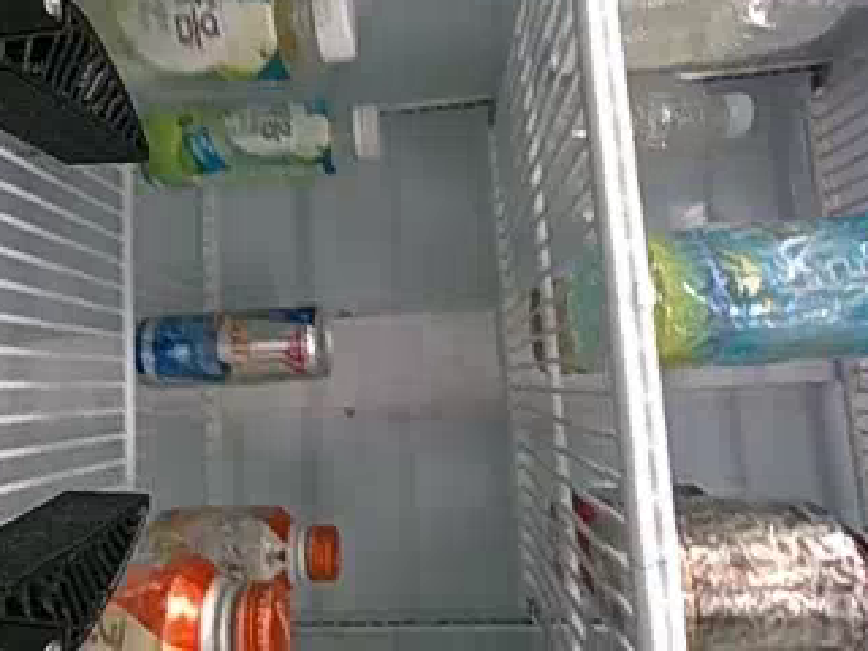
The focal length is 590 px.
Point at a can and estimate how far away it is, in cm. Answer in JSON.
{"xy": [256, 345], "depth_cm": 39.6}
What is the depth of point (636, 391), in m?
0.199
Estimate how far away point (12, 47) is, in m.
0.120
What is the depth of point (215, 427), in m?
0.560
